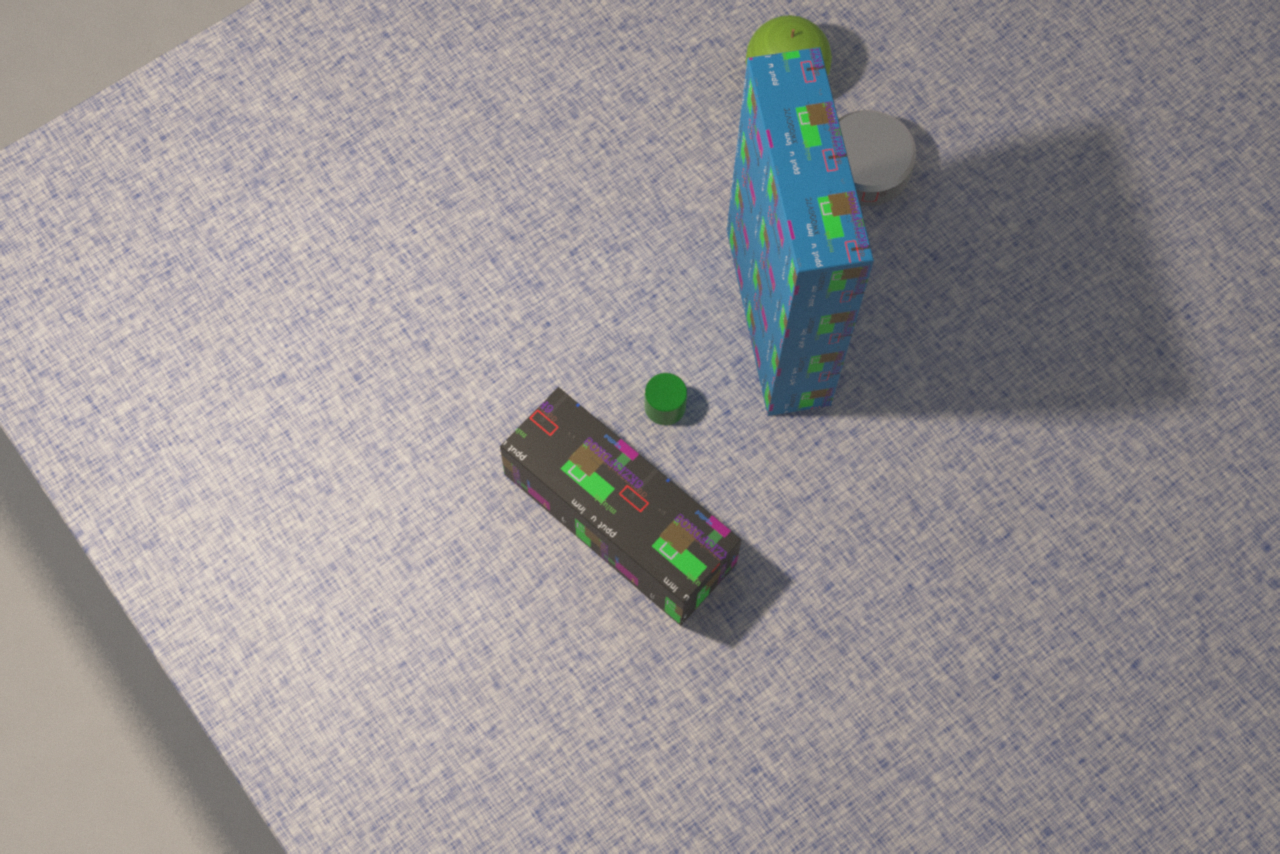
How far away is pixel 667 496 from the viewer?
1479 mm

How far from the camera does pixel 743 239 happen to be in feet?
5.097

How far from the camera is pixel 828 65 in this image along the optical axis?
5.440ft

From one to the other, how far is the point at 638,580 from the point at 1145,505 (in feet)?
1.454

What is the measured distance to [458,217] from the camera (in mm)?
1649

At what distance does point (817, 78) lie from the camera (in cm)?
137.7

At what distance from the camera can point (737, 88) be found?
67.04 inches

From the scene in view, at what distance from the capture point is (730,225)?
161.7 cm

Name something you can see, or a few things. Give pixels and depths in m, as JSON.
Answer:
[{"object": "cylinder", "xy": [665, 398], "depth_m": 1.551}, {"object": "can", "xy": [878, 155], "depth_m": 1.639}]

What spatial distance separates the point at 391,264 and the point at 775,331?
1.245 ft

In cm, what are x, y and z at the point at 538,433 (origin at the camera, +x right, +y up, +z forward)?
(-8.4, -0.5, 149.8)

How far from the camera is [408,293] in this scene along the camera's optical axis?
5.319ft

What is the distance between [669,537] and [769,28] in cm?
49.6

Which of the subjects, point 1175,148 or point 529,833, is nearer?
point 529,833

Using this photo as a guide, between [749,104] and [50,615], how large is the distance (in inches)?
47.87

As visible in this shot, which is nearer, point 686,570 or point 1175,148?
point 686,570

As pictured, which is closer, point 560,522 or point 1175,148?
point 560,522

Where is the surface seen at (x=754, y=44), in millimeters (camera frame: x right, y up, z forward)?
(104, 349, 1653)
